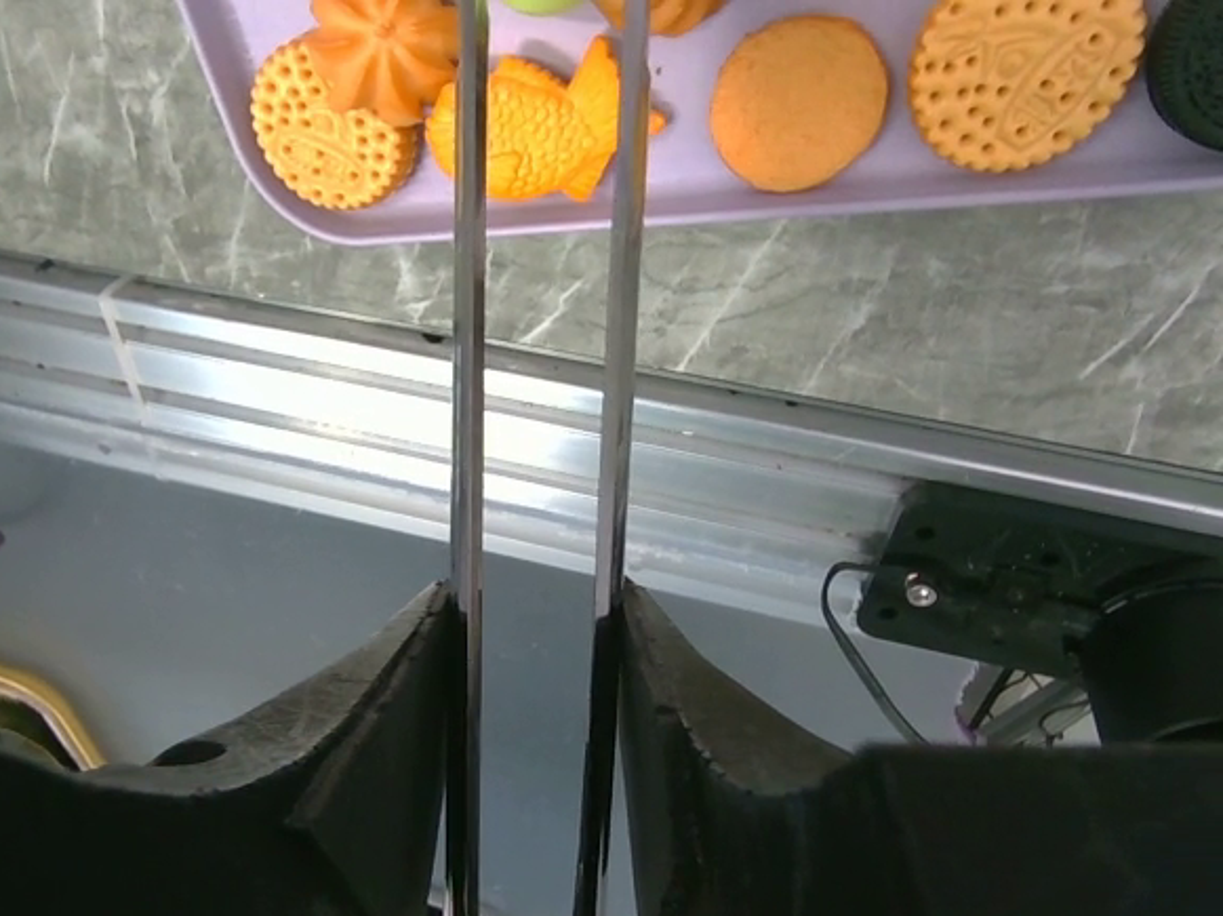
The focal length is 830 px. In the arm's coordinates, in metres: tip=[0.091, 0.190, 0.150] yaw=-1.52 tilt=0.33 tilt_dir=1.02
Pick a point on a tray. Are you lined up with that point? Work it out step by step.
Tray: pixel (1131, 156)
Where the gripper would land: (678, 278)
Error right in the image ≈ 0.109 m
Error up in the image ≈ 0.047 m
Image right, in the arm's axes = (cos(yaw), sin(yaw)) = (cos(-1.52), sin(-1.52)) = (0.051, -0.999)
Image up, in the arm's axes = (-sin(yaw), cos(yaw)) = (0.999, 0.051)
Move = error right × image right + error up × image up = 0.109 × (0.051, -0.999) + 0.047 × (0.999, 0.051) = (0.053, -0.106) m
Goal = tip + move = (0.091, 0.190) + (0.053, -0.106) = (0.144, 0.084) m
Distance to move = √(0.053² + (-0.106)²) = 0.119 m
Lined up (within 0.02 m)? 0.119 ≥ 0.02, so no
